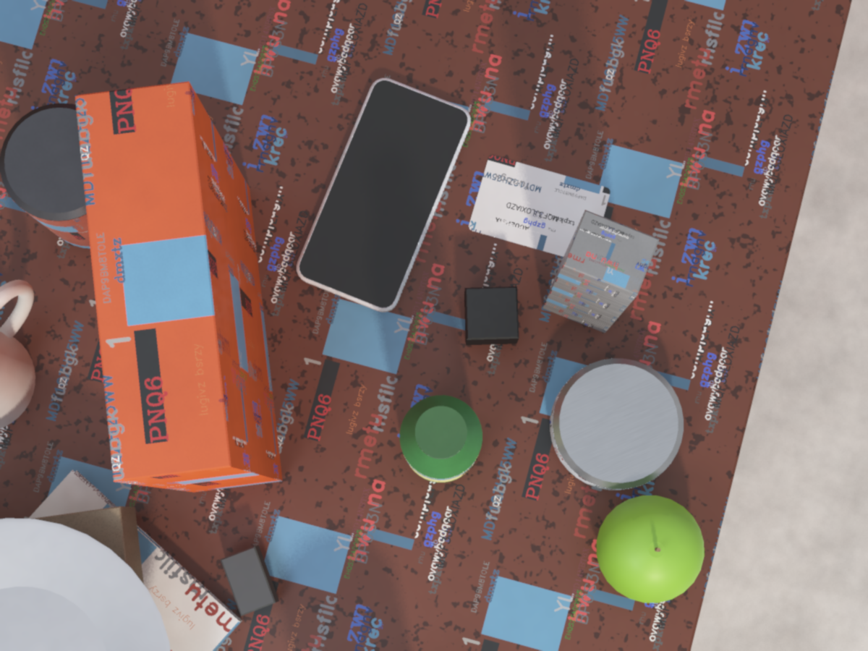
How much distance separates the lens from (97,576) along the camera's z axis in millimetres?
1001

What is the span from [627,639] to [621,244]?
29.6 centimetres

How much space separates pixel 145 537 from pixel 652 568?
1.081 ft

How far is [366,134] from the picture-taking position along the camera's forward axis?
3.628 feet

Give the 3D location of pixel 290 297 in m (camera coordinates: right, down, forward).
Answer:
(-0.097, -0.019, 1.101)

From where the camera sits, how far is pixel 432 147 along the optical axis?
1.10 metres

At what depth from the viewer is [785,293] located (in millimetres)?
1847

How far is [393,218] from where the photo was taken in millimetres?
1099

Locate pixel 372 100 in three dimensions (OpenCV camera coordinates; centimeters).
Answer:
(-4.2, -15.3, 110.9)

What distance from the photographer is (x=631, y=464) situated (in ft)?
3.45

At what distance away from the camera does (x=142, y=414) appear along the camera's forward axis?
82.2 centimetres

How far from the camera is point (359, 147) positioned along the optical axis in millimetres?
1105

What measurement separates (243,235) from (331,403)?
137mm

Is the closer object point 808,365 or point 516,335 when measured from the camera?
point 516,335

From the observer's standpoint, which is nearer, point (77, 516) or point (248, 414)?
point (248, 414)

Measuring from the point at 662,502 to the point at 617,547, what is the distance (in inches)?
1.66
